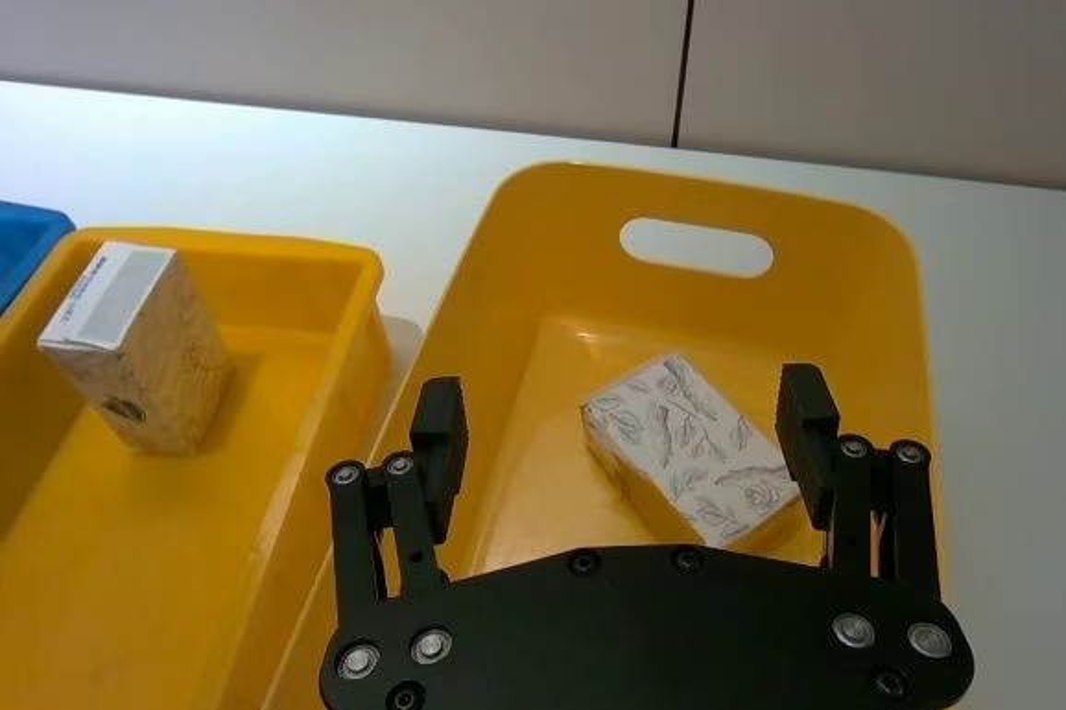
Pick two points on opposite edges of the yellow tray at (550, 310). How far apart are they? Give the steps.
Physical size ≈ 22.7 cm
Opposite edges: (403, 389), (918, 294)
Apparent size = √((918 − 403)² + (389 − 294)²) = 524 px
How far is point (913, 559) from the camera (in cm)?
13.5
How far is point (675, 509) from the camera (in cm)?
28.0
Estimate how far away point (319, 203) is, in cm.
51.4
